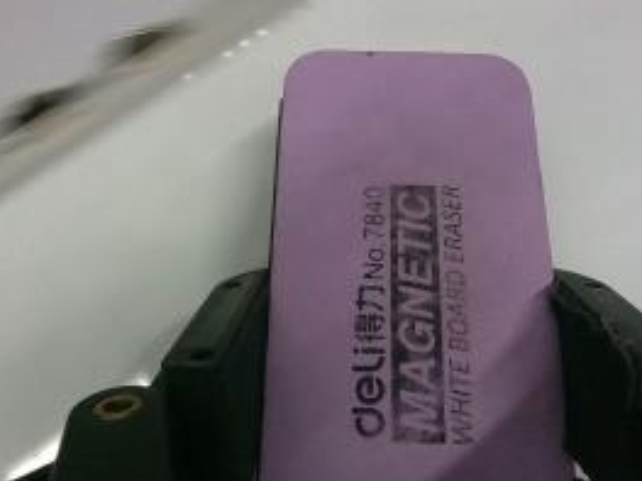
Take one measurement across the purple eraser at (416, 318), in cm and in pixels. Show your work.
True size ≈ 4.5 cm
Endpoints: (272, 318), (552, 318)
Apparent size = 552 - 272 = 280 px
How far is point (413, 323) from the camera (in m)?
0.083
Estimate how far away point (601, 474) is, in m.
0.071
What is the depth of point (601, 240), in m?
0.129
